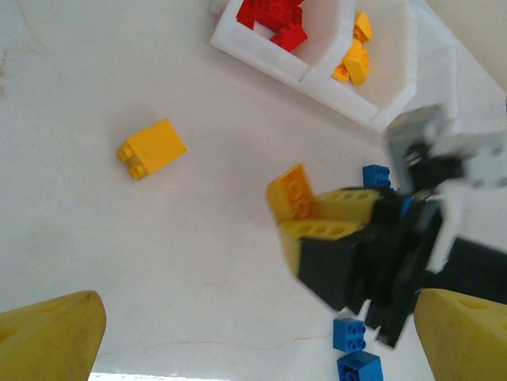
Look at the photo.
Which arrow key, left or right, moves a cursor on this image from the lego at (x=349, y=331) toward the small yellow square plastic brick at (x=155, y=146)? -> left
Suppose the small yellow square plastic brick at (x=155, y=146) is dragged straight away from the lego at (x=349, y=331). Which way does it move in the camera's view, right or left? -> left
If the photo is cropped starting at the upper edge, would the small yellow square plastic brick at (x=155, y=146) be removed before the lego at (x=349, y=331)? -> yes
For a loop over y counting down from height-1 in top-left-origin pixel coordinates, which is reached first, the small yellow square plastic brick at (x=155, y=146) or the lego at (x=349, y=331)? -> the lego
